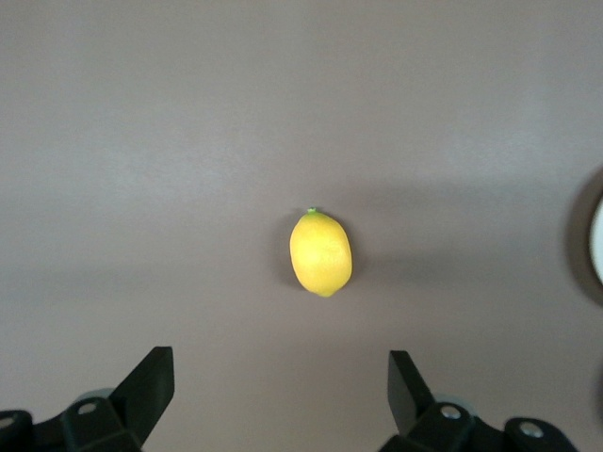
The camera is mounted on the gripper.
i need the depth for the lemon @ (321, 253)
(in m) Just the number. 0.36
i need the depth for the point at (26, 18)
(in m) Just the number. 0.38
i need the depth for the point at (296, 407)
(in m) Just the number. 0.44
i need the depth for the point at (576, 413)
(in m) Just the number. 0.45
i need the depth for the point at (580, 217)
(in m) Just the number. 0.42
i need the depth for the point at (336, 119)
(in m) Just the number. 0.40
